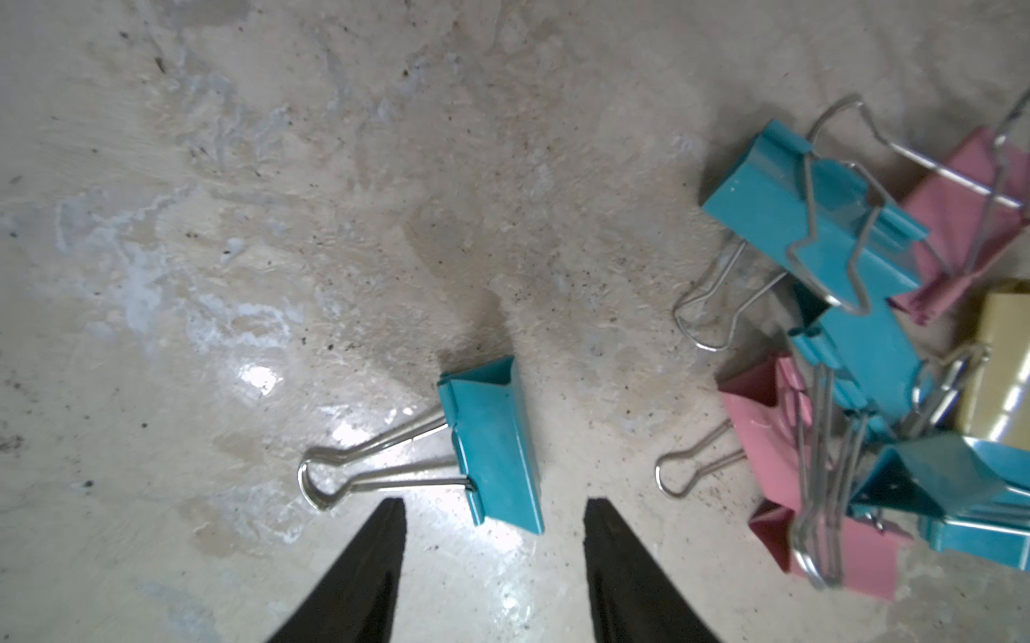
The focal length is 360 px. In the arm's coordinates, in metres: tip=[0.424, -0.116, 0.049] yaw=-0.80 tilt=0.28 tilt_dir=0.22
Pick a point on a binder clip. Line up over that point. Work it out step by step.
Binder clip: at (480, 394)
Where the gripper would land: (489, 464)
Error right in the image ~ -0.002 m
Error up in the image ~ 0.023 m
Image right, in the arm's axes = (cos(yaw), sin(yaw)) = (cos(-0.80), sin(-0.80)) = (0.697, -0.717)
Image up, in the arm's axes = (-sin(yaw), cos(yaw)) = (0.717, 0.697)
Move = error right * image right + error up * image up = -0.002 * (0.697, -0.717) + 0.023 * (0.717, 0.697) = (0.015, 0.017) m
Target = tip + move = (0.424, -0.116) + (0.015, 0.017) = (0.439, -0.099) m
Distance to move = sqrt(0.015**2 + 0.017**2) = 0.023 m
Lined up before the move (within 0.02 m)? 0.023 >= 0.02, so no
